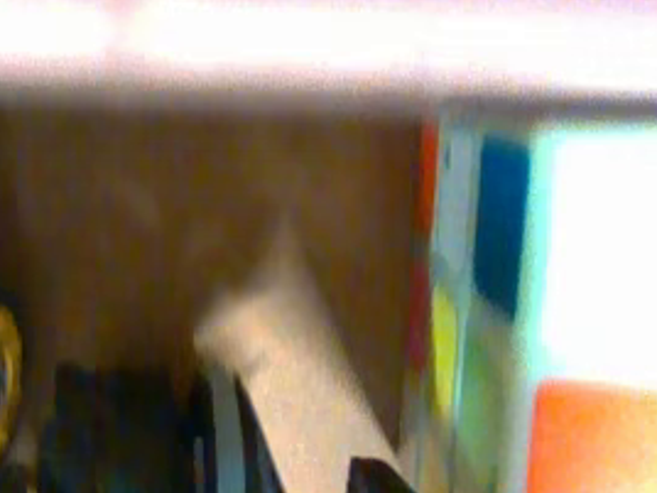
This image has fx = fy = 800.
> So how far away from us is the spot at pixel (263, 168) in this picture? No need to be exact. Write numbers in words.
twelve centimetres
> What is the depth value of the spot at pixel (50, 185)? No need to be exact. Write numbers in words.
twelve centimetres
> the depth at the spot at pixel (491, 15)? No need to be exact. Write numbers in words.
twelve centimetres
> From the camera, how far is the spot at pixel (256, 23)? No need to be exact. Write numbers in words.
twelve centimetres
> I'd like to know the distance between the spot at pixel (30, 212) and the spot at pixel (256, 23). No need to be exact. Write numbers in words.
five centimetres
